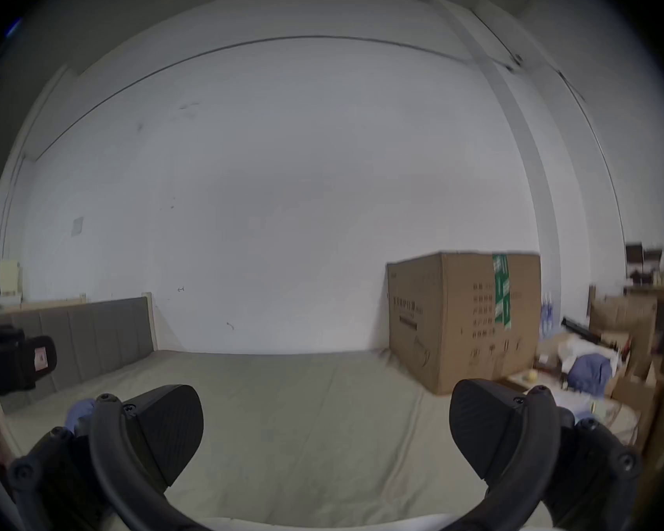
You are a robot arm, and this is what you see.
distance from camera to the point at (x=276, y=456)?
Somewhere near 375mm.
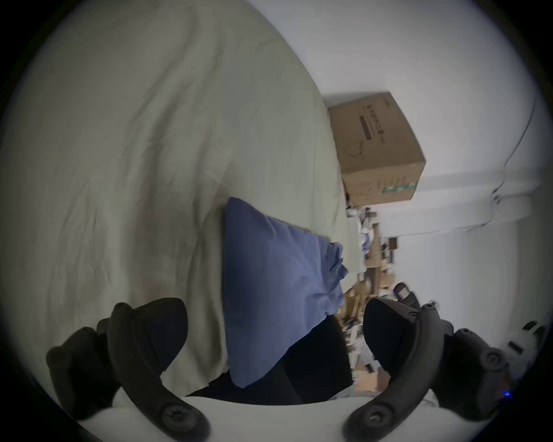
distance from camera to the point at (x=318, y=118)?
Somewhere near 570mm.
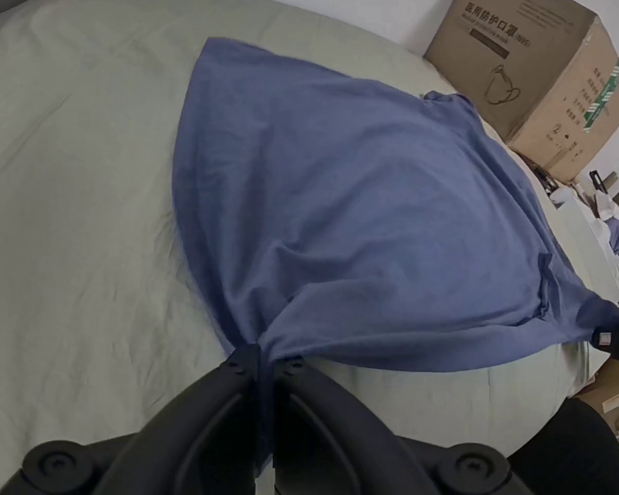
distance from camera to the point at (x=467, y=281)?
Somewhere near 247mm.
